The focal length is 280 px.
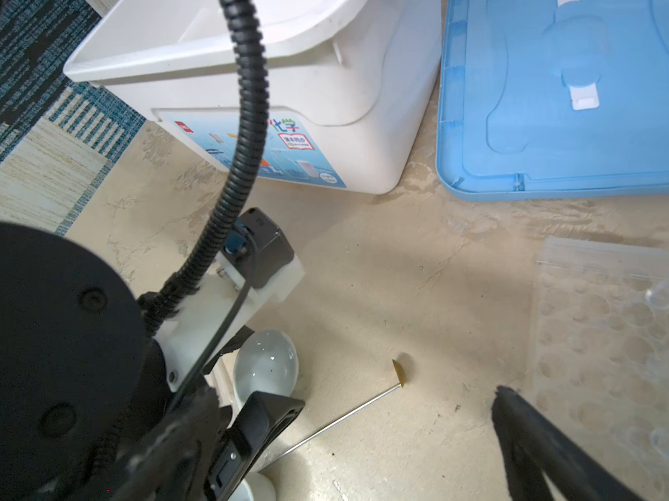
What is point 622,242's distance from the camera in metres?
0.19

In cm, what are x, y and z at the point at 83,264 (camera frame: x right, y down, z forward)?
(-6.9, 0.4, 8.4)

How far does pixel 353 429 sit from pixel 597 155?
278mm

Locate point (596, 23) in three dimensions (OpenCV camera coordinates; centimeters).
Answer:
(25.4, -20.6, 25.1)

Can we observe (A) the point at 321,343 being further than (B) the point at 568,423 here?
Yes

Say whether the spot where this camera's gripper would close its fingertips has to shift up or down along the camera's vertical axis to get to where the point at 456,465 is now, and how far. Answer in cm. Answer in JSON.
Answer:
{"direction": "down", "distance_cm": 8.3}

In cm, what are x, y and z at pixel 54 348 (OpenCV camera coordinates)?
(-6.7, 2.2, 7.4)

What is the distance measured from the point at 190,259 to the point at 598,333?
0.24 m

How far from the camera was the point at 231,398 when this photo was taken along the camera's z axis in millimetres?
273

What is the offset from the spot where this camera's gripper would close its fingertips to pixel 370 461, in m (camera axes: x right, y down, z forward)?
(0.020, 0.093, 0.110)

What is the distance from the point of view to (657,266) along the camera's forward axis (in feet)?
0.56

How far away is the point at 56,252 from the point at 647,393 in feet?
0.92

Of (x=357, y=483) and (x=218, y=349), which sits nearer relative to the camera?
(x=218, y=349)

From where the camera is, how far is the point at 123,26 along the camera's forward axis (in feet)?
1.05

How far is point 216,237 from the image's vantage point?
0.350 ft

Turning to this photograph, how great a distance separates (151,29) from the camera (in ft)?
1.12

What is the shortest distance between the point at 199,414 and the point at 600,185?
0.925 feet

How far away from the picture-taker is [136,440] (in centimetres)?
14.1

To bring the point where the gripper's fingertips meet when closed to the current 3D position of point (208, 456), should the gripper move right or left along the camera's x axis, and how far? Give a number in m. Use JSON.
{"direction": "left", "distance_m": 0.046}

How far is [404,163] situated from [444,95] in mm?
92

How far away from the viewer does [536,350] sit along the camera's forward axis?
0.18 meters

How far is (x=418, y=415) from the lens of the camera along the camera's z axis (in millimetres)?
202

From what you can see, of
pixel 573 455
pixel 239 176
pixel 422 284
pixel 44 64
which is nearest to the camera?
pixel 573 455

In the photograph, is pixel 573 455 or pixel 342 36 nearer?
pixel 573 455

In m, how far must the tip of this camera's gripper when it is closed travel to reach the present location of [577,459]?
0.06

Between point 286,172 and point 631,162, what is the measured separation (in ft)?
0.98

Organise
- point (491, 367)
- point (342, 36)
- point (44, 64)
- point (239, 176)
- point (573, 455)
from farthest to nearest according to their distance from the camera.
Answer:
1. point (44, 64)
2. point (491, 367)
3. point (342, 36)
4. point (239, 176)
5. point (573, 455)
